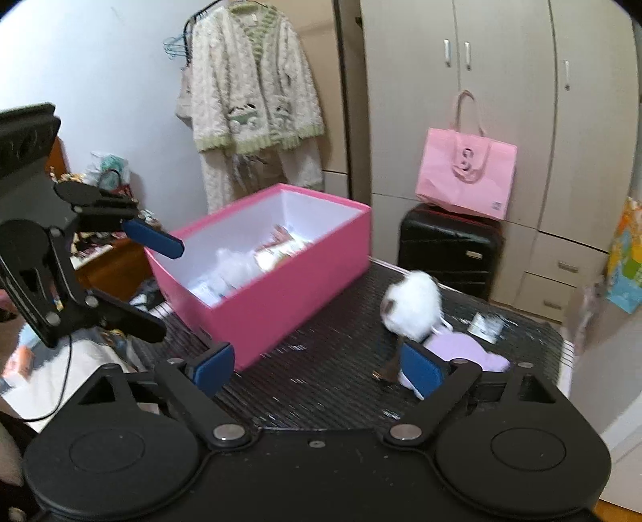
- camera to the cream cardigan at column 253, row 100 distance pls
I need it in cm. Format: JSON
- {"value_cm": 96.8}
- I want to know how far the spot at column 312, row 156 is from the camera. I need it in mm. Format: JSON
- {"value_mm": 1339}
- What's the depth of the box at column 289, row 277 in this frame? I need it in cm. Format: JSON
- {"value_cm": 35.0}
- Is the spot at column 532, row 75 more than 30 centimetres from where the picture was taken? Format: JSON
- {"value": true}
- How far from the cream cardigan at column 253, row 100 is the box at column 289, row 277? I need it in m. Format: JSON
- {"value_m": 0.932}
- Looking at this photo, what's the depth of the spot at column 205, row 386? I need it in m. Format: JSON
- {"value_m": 0.095}
